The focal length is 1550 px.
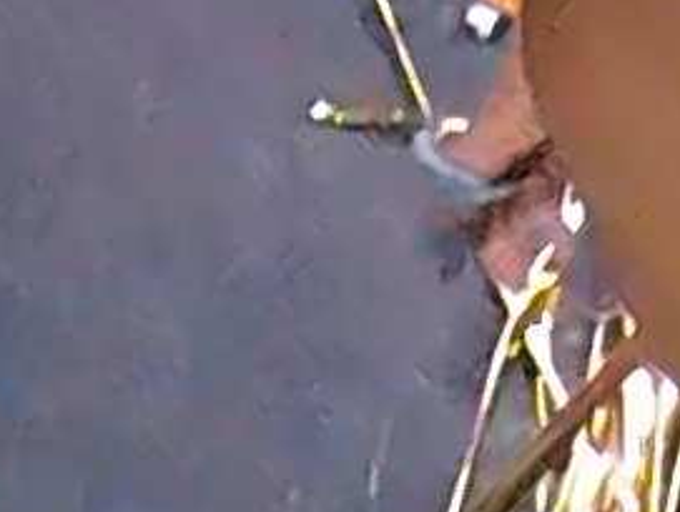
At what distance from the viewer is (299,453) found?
692 mm

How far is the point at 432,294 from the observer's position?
72.9cm

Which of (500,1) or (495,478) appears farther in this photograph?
(500,1)

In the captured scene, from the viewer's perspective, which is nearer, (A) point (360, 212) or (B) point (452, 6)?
(A) point (360, 212)

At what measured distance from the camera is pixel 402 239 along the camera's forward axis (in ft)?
2.47

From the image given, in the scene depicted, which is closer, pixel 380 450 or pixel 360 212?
pixel 380 450

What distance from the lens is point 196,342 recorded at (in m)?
0.73

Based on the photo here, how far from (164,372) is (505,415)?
157 mm

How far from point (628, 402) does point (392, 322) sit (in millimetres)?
117

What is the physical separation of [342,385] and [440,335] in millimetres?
52

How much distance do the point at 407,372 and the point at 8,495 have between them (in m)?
0.18

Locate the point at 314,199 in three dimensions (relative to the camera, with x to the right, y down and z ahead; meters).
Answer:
(-0.012, -0.028, 0.779)

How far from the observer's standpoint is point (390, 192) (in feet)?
2.52

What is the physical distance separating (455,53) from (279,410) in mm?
240

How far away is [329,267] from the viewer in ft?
2.47

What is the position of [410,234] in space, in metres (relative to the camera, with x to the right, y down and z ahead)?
(0.034, -0.010, 0.754)

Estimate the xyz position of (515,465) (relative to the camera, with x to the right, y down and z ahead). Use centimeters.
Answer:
(7.8, 9.2, 67.9)

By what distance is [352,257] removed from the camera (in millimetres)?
751

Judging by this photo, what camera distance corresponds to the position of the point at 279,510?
0.68m

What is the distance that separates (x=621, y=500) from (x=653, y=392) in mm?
54

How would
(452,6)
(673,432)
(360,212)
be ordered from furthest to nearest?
(452,6) > (360,212) > (673,432)

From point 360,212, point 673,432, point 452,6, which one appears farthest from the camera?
point 452,6

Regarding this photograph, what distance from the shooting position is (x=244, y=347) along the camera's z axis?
72.9 cm
